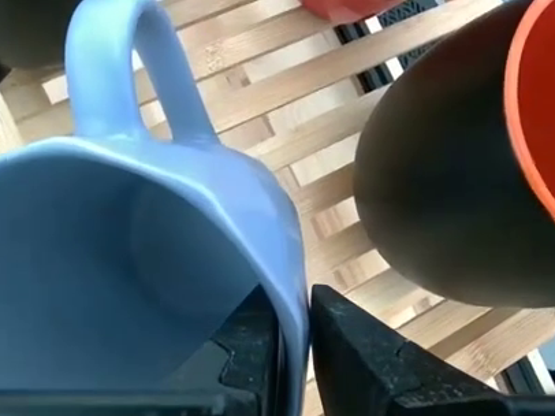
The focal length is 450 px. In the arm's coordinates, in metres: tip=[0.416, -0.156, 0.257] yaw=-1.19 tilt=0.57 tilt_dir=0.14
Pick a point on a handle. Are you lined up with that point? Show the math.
Handle: pixel (118, 60)
Going straight down, the gripper lands at: (243, 307)
Offset right in the image ≈ -0.040 m
Offset up in the image ≈ 0.044 m
Image right, in the arm's axes = (cos(yaw), sin(yaw)) = (cos(-1.19), sin(-1.19)) = (0.372, -0.928)
Image up, in the arm's axes = (-sin(yaw), cos(yaw)) = (0.928, 0.372)
Move = offset right * image right + offset up * image up = -0.040 * (0.372, -0.928) + 0.044 * (0.928, 0.372) = (0.026, 0.053) m
Goal = tip + move = (0.416, -0.156) + (0.026, 0.053) = (0.442, -0.103) m
Length of the move = sqrt(0.026^2 + 0.053^2) = 0.059 m
Lined up (within 0.02 m)? 0.059 >= 0.02, so no
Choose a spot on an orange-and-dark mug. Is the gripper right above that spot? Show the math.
Orange-and-dark mug: pixel (520, 156)
Going straight down, the gripper lands at: (243, 307)
Offset right in the image ≈ 0.056 m
Offset up in the image ≈ 0.036 m
Image right, in the arm's axes = (cos(yaw), sin(yaw)) = (cos(-1.19), sin(-1.19)) = (0.372, -0.928)
Image up, in the arm's axes = (-sin(yaw), cos(yaw)) = (0.928, 0.372)
Move = offset right * image right + offset up * image up = 0.056 * (0.372, -0.928) + 0.036 * (0.928, 0.372) = (0.054, -0.039) m
Goal = tip + move = (0.416, -0.156) + (0.054, -0.039) = (0.470, -0.195) m
Length of the move = sqrt(0.054^2 + (-0.039)^2) = 0.067 m
Lined up (within 0.02 m)? 0.067 >= 0.02, so no
